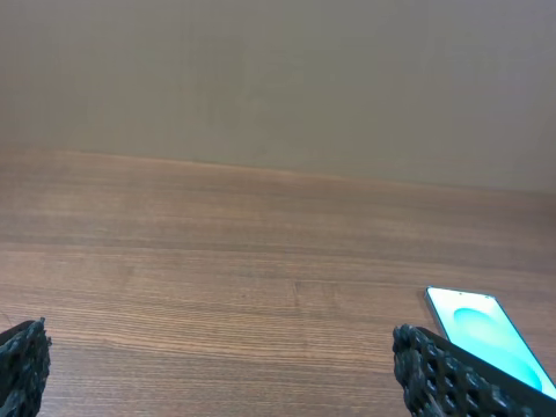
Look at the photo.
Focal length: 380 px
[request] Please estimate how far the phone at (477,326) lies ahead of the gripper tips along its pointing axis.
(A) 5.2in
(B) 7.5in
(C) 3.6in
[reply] (B) 7.5in
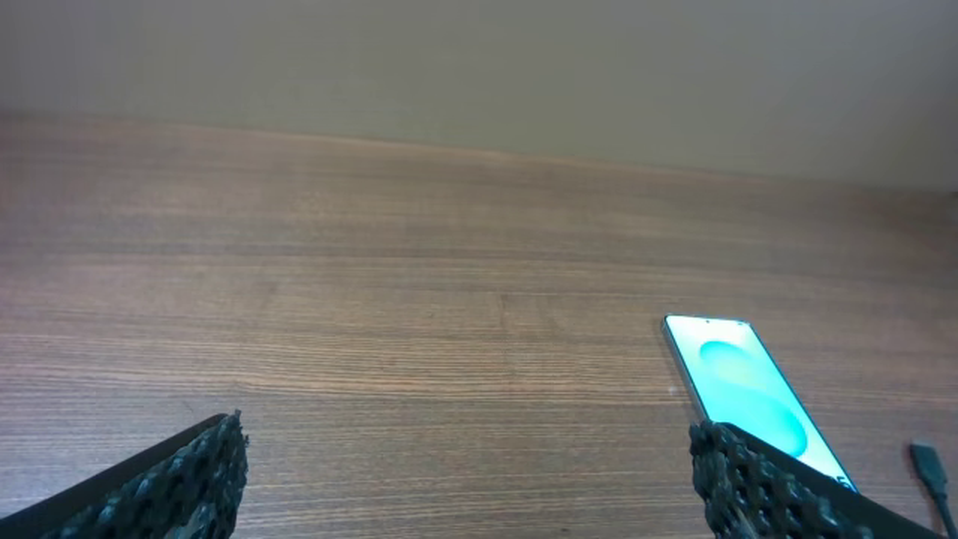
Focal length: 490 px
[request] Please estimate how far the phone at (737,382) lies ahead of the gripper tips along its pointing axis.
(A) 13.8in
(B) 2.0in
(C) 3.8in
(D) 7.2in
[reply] (D) 7.2in
